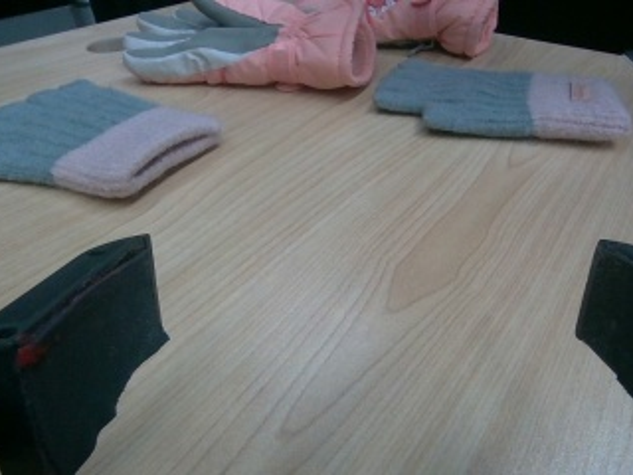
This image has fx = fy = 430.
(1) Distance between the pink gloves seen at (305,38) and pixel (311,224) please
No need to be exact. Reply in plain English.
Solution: Somewhere around 16 centimeters.
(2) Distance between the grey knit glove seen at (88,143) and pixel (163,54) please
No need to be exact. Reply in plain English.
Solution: Somewhere around 12 centimeters.
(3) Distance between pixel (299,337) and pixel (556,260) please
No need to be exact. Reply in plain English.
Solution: Somewhere around 11 centimeters.
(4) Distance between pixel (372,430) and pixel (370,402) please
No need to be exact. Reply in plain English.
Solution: Somewhere around 1 centimeter.
